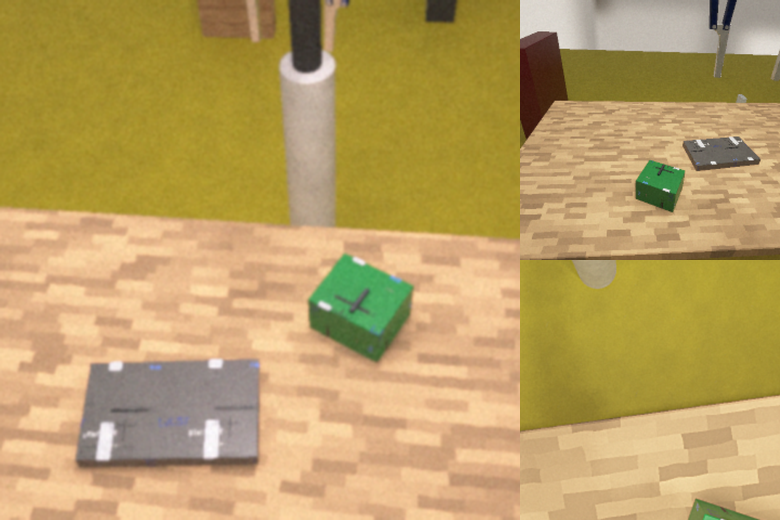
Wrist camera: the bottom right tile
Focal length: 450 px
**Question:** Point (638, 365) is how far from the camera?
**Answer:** 107.8 cm

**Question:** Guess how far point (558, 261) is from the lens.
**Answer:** 107.6 cm

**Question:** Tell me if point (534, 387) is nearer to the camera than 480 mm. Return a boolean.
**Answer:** false

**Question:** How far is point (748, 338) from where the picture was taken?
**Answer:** 108.8 cm

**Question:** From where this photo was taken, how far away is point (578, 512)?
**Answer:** 45.7 cm

